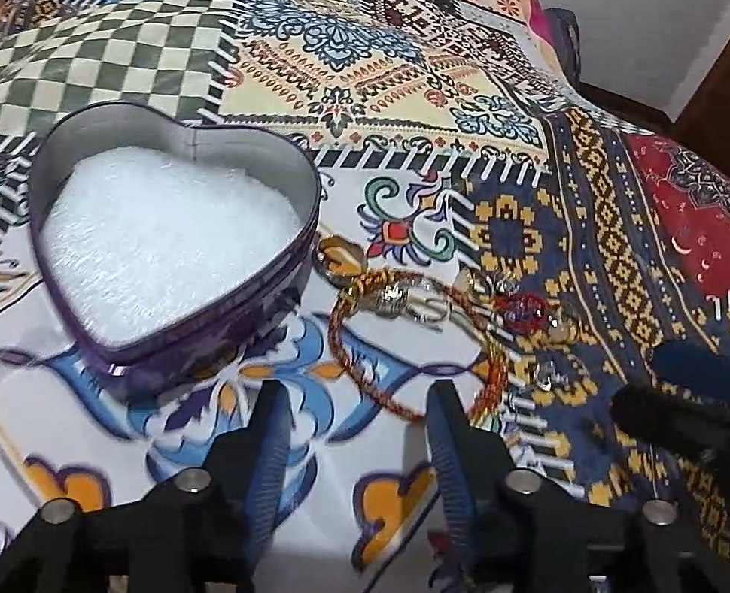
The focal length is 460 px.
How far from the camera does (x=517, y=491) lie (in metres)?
0.08

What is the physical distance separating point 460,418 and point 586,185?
0.19 m

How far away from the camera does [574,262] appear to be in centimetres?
22.3

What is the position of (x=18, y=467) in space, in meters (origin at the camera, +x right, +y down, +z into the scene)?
(-0.099, 0.050, 0.098)

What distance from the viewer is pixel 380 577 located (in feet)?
0.36

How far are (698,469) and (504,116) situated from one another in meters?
0.21

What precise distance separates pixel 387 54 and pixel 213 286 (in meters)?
0.17

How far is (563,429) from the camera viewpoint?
0.15 m

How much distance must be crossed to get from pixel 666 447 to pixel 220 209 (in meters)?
0.17

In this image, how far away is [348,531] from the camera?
4.58 inches

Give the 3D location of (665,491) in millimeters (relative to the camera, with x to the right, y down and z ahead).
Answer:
(128, 85, 154)

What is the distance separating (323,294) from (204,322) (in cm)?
5.6

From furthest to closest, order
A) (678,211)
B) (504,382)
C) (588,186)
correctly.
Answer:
(678,211)
(588,186)
(504,382)

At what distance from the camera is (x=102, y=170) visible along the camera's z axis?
0.14 m

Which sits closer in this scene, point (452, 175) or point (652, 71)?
point (452, 175)

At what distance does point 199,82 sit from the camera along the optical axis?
197mm

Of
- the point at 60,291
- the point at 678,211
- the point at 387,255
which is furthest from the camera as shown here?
the point at 678,211

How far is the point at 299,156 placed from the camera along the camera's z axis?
15.8 cm

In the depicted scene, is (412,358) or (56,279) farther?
(412,358)

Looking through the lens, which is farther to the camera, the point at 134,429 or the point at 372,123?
the point at 372,123

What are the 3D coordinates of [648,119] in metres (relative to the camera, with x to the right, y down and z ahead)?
(1.369, -0.838, 1.802)

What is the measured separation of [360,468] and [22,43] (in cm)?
30.3

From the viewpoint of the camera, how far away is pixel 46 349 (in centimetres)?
12.1
